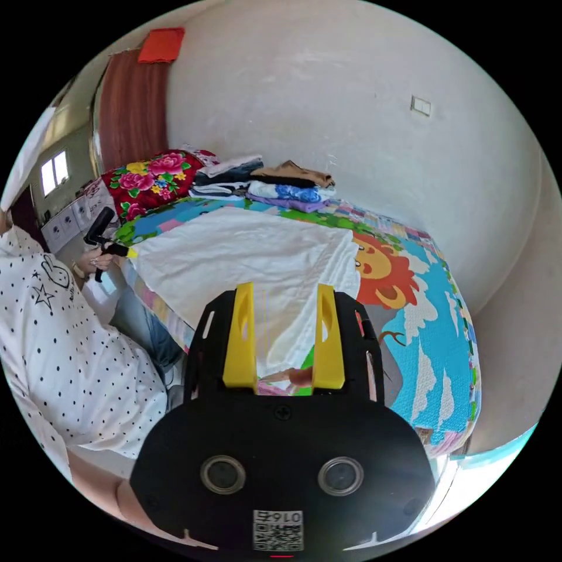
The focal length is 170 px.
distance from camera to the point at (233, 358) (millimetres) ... 67
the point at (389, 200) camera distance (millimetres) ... 863
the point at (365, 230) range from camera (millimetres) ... 690
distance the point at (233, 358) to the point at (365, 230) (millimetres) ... 801
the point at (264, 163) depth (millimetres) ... 1038
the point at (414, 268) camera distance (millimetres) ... 488
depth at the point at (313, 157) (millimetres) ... 895
